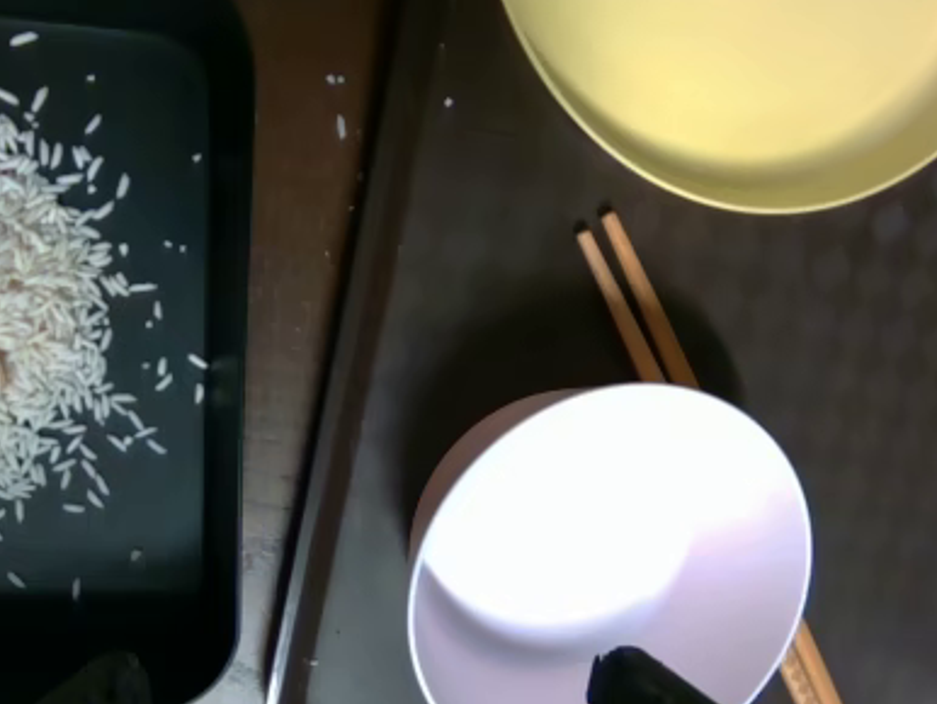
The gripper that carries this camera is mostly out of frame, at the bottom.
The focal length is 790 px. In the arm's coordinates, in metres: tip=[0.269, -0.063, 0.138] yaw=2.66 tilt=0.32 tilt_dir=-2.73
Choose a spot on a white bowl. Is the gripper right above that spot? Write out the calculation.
White bowl: pixel (615, 530)
Spot straight below the gripper: (261, 422)
Error right in the picture ≈ 0.115 m
Error up in the picture ≈ -0.039 m
Picture right, in the arm's axes = (cos(yaw), sin(yaw)) = (cos(2.66), sin(2.66)) = (-0.886, 0.463)
Picture up, in the arm's axes = (-sin(yaw), cos(yaw)) = (-0.463, -0.886)
Move = error right × picture right + error up × picture up = 0.115 × (-0.886, 0.463) + (-0.039) × (-0.463, -0.886) = (-0.084, 0.088) m
New position = tip + move = (0.269, -0.063) + (-0.084, 0.088) = (0.185, 0.025) m
Distance to move = √((-0.084)² + 0.088²) = 0.122 m
Lined up (within 0.02 m)? 0.122 ≥ 0.02, so no
